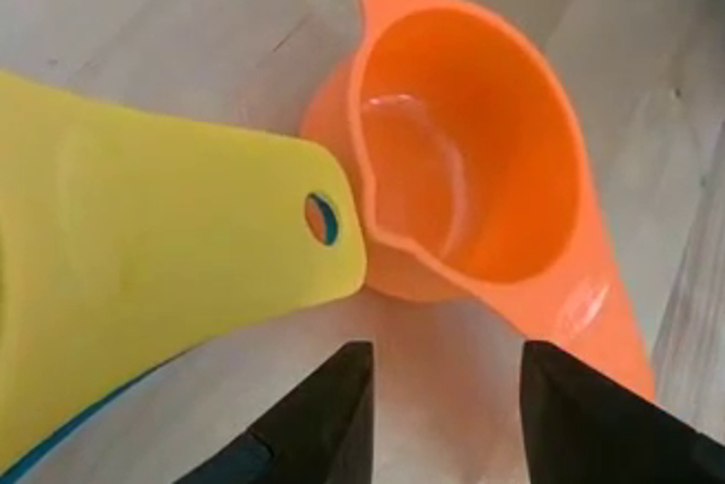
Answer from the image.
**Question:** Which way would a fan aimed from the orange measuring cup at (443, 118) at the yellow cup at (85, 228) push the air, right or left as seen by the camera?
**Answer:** left

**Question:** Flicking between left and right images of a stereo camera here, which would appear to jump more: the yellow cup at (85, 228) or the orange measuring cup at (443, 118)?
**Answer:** the yellow cup

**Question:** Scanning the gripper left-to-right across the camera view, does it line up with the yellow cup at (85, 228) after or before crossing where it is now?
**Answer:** before

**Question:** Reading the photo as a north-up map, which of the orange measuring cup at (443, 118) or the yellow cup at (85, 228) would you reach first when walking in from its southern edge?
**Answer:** the yellow cup

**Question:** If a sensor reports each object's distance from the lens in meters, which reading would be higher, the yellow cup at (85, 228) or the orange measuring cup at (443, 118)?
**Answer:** the orange measuring cup

